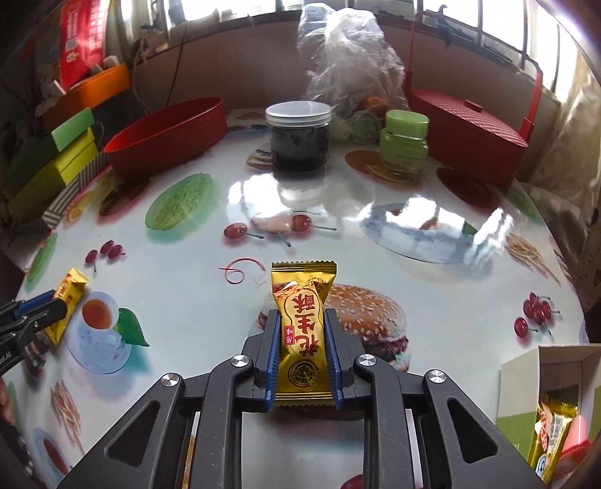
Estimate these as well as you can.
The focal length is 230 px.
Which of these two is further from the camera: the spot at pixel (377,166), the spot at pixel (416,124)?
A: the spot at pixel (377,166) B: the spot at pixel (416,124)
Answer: A
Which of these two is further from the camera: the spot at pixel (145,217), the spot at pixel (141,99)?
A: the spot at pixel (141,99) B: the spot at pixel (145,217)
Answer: A
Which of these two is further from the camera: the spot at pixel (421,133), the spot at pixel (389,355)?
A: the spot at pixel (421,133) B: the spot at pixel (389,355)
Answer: A
